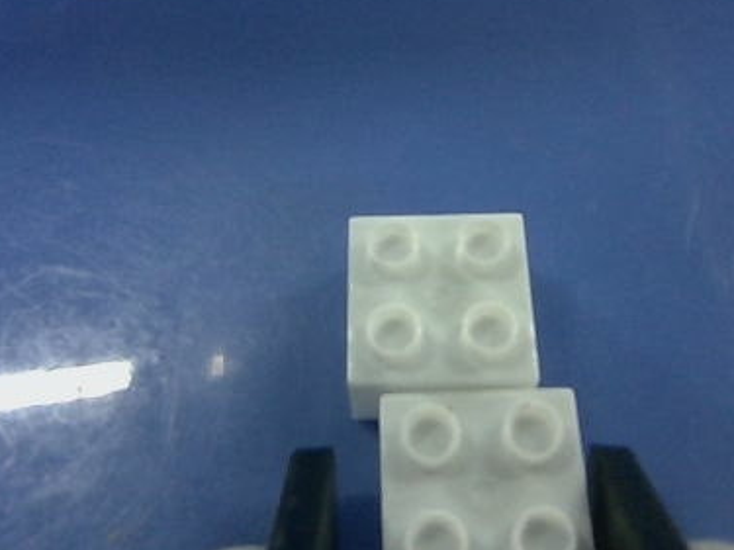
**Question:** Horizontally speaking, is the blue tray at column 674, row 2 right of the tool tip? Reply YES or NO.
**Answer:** YES

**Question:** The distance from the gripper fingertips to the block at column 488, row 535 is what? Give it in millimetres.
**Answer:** 27 millimetres

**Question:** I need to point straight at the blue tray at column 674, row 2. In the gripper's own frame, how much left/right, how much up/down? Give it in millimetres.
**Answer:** right: 55 millimetres, then up: 92 millimetres

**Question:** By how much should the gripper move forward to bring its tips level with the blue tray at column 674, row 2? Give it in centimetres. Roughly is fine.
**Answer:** 7 centimetres

